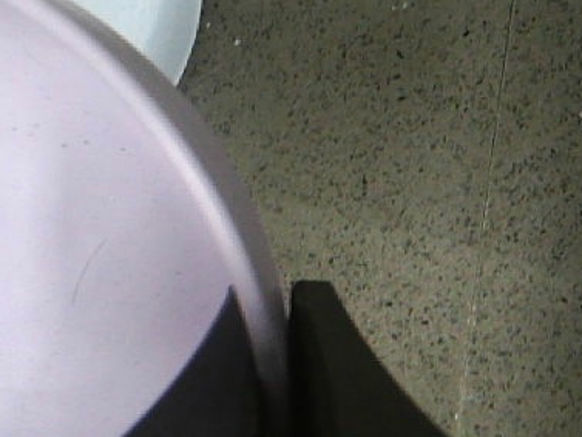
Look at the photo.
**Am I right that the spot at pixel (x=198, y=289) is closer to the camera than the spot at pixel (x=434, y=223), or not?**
Yes.

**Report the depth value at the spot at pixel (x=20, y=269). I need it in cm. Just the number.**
15.8

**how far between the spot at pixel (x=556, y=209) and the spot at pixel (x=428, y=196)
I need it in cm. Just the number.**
5.7

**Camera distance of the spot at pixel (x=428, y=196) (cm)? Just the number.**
34.5

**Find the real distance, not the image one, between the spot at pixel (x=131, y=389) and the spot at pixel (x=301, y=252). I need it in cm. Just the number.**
19.3

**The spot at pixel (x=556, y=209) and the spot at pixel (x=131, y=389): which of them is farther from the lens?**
spot at pixel (x=556, y=209)

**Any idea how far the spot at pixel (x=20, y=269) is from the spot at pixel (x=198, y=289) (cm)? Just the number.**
4.2

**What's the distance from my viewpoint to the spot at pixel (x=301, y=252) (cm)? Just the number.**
34.1

